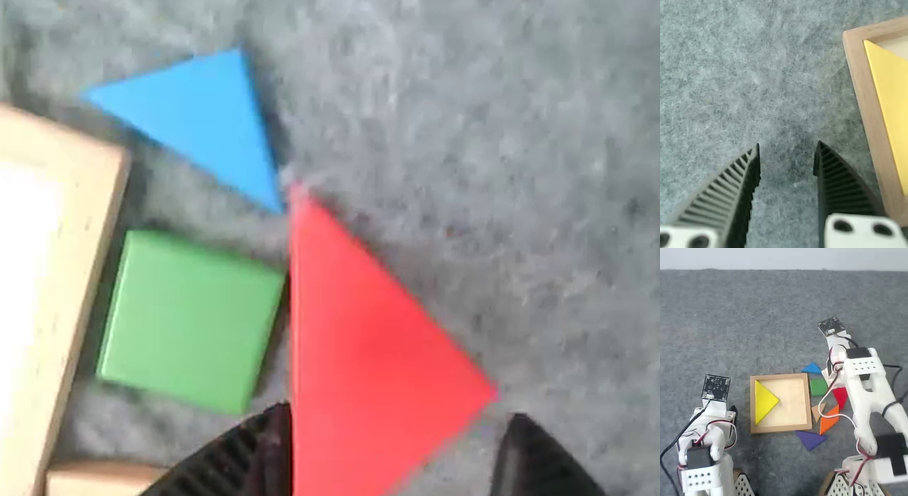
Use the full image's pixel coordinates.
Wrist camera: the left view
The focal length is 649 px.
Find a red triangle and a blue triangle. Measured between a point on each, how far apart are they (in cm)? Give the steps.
Red triangle: at (368, 358), depth ≈ 14.9 cm
Blue triangle: at (198, 113), depth ≈ 13.2 cm
Offset across the image ≈ 6.2 cm
Depth offset = 14.9 − 13.2 = 1.7 cm
Distance = √(offset across the image² + depth offset²) = √(6.2² + 1.7²) = 6.4 cm
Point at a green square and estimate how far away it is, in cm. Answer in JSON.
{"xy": [189, 320], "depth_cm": 14.4}
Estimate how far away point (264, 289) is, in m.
0.142
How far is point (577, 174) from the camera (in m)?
0.144
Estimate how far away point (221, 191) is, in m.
0.145
